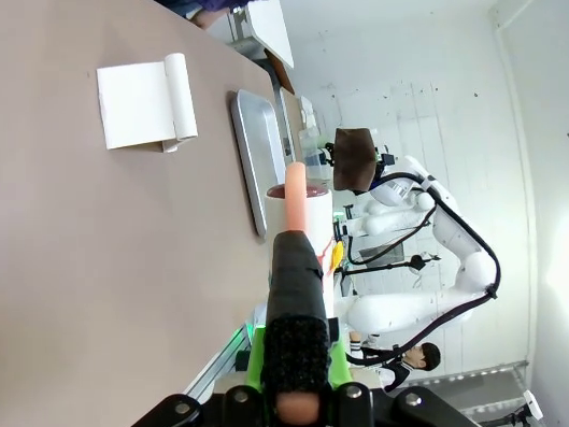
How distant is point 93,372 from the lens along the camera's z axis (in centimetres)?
34.5

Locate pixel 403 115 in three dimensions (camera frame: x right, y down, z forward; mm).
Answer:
(1298, -1060, 4033)

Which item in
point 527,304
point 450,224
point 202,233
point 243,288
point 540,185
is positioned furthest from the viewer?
point 527,304

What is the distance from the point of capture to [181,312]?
53.2 cm

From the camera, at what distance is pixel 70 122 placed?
370 millimetres

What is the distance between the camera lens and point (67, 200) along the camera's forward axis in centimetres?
35.5

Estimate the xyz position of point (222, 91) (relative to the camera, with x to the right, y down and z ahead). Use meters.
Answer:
(-0.133, -0.264, 0.814)

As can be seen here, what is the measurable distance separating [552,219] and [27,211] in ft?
13.028

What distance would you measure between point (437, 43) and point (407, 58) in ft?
1.306

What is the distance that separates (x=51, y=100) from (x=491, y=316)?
14.994ft

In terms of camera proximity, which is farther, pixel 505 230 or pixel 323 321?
pixel 505 230

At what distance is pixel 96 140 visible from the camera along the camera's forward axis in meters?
0.410

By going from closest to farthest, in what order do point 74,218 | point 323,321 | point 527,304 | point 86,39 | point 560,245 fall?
point 323,321
point 74,218
point 86,39
point 560,245
point 527,304

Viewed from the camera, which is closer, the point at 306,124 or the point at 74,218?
the point at 74,218

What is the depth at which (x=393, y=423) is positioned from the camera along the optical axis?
0.094 meters

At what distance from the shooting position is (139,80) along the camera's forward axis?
17.35 inches

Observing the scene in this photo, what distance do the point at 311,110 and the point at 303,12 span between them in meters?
1.642

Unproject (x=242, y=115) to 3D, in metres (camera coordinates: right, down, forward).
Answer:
(-0.098, -0.232, 0.904)

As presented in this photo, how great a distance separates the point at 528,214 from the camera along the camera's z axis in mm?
3655

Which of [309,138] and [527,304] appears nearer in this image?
[309,138]

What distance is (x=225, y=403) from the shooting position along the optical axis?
95mm

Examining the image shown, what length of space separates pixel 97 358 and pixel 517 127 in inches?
169.30

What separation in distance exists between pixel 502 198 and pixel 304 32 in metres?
2.889
